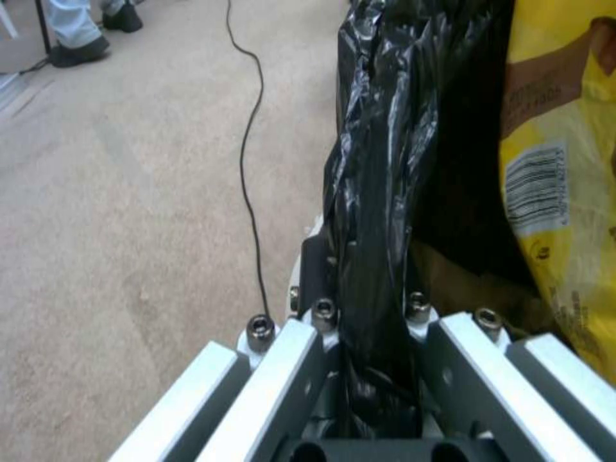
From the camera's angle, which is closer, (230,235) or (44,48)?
(230,235)

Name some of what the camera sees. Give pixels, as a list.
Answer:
- yellow wrapper (565, 192)

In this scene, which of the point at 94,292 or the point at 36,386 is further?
the point at 94,292

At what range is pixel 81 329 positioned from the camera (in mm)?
538

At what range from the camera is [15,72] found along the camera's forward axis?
3.951 ft

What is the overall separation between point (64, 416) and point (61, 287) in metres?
0.22

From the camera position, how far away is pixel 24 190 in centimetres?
78.5

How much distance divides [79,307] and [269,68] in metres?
0.74

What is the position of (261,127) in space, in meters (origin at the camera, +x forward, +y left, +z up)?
(0.830, 0.116, 0.216)

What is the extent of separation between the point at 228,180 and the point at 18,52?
128.7cm

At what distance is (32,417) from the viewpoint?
460 mm

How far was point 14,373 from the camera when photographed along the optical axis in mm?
505

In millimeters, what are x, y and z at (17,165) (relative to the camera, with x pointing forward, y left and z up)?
(855, 795, 147)

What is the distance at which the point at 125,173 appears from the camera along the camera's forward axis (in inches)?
30.71

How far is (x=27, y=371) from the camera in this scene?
0.50 metres

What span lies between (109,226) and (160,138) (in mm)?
255

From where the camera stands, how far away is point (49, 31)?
1.21 metres
